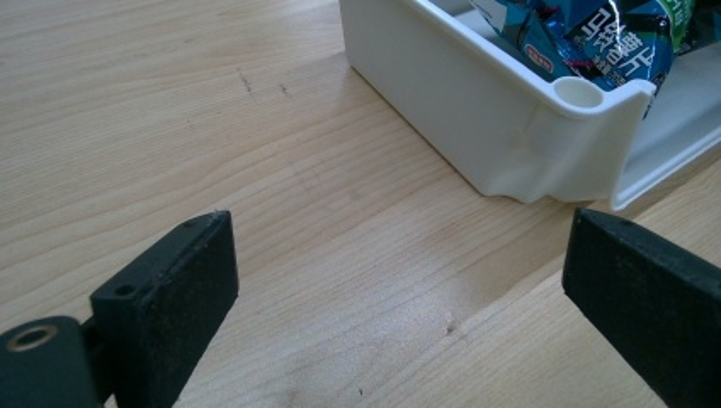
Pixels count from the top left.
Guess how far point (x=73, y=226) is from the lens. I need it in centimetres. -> 18.3 centimetres
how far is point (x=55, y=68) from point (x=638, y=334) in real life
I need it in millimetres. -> 350 millimetres
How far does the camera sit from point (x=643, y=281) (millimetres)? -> 69 millimetres
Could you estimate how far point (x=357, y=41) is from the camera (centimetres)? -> 23.0 centimetres
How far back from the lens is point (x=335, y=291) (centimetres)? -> 16.4 centimetres
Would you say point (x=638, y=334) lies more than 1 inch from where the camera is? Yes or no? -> Yes
